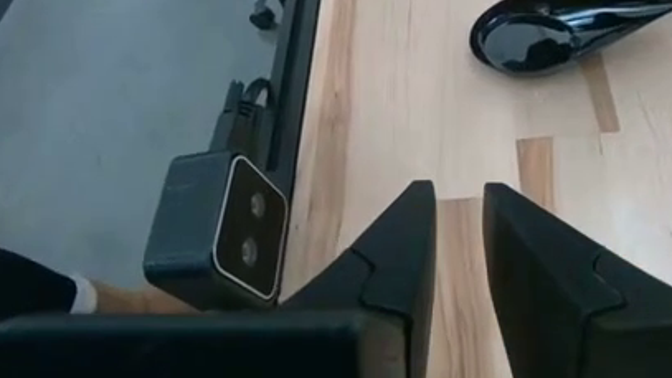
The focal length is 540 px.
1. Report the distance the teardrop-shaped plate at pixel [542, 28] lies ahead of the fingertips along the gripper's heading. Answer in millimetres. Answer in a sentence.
Projected onto the approach axis, the distance from the fingertips to the teardrop-shaped plate at pixel [542, 28] comes to 156 mm.
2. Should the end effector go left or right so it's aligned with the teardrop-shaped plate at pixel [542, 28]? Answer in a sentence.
The side of the gripper that the teardrop-shaped plate at pixel [542, 28] is on is the right.
